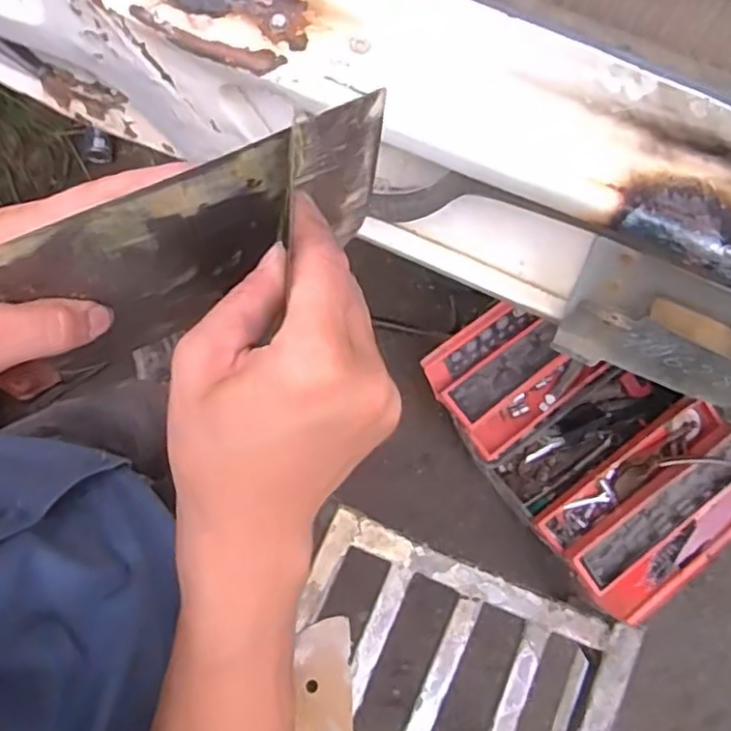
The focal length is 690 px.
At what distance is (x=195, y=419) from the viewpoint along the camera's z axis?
0.257m

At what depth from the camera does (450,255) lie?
86.8 cm

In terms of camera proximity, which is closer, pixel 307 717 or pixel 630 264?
pixel 307 717

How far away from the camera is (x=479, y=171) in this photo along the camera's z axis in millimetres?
638

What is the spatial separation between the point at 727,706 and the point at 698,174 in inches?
50.74

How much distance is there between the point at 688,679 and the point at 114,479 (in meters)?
1.436

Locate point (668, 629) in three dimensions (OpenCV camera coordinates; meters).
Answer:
(0.655, 0.572, 1.477)

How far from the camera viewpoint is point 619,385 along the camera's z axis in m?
1.551

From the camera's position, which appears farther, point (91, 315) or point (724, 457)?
point (724, 457)

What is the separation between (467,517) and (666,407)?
0.494 metres

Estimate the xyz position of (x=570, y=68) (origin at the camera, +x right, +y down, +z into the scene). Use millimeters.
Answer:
(172, -248, 574)

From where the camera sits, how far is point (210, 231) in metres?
0.321

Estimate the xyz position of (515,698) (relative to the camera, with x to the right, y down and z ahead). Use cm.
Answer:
(12.5, 27.7, 57.2)

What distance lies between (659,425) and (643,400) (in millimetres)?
113

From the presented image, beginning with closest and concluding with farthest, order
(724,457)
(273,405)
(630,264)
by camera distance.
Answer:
(273,405) → (630,264) → (724,457)

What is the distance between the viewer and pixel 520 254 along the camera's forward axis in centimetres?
85.9

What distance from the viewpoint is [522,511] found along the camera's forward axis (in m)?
1.459

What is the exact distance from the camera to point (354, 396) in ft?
0.816

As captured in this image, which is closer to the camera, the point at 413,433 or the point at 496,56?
the point at 496,56

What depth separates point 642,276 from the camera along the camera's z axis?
0.839m

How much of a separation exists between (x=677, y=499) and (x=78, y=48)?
1293mm

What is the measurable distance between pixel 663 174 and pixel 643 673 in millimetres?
1108

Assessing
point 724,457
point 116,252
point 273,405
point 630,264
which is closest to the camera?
point 273,405
